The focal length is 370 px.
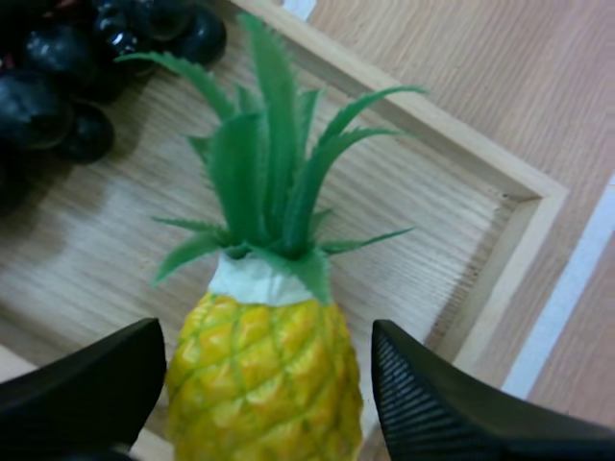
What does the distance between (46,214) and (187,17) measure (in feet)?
0.304

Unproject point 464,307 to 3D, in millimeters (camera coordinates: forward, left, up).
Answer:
(148, -61, -30)

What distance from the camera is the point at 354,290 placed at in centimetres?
15.0

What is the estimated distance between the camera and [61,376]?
7.4 cm

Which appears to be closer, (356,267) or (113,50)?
(113,50)

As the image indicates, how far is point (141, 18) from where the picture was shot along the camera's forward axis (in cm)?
10.8

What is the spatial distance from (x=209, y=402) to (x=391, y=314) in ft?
0.272

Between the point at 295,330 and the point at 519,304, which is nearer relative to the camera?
the point at 295,330

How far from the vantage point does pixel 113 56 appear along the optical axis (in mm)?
120

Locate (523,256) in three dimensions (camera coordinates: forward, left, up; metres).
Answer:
(0.139, -0.079, -0.009)

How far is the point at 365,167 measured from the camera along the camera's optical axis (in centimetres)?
15.1

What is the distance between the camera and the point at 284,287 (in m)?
0.098

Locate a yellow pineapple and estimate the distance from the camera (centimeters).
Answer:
[264,376], 9.0 centimeters

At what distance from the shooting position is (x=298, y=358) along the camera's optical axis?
0.091 meters

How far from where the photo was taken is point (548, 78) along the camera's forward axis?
165mm

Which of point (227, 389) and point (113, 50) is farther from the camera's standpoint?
point (113, 50)

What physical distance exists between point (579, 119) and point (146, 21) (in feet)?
0.585

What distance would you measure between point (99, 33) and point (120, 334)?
93 millimetres
